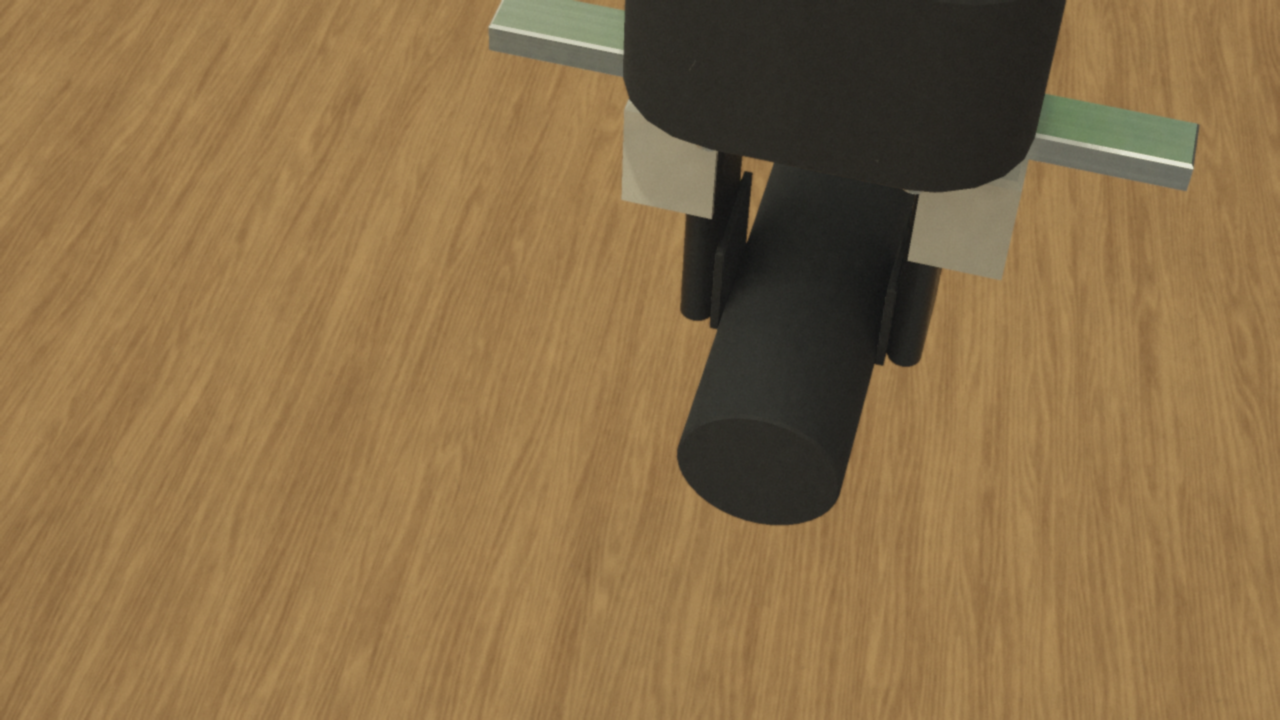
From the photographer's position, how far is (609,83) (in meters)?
2.673

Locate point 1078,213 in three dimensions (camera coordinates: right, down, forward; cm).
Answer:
(50.5, -16.9, 239.0)

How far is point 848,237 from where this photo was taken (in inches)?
15.13

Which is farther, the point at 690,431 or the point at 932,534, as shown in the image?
the point at 932,534

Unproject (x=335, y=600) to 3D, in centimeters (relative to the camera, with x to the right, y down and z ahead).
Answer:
(-28.1, 22.2, 191.7)

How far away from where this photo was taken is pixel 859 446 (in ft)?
6.785

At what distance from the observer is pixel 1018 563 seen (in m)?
1.924

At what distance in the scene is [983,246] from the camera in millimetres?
352

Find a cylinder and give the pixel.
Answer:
(794,349)

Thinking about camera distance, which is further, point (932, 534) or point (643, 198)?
point (932, 534)

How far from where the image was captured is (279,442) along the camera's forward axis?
2106 millimetres

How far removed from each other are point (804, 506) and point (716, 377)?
0.028 m

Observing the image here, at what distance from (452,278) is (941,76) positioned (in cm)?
204.0

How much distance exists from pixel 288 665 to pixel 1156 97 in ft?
4.439

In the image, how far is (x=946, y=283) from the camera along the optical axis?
7.507ft

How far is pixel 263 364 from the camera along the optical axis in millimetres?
2214

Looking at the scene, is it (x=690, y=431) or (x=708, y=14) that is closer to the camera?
(x=708, y=14)

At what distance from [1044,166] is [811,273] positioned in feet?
7.074
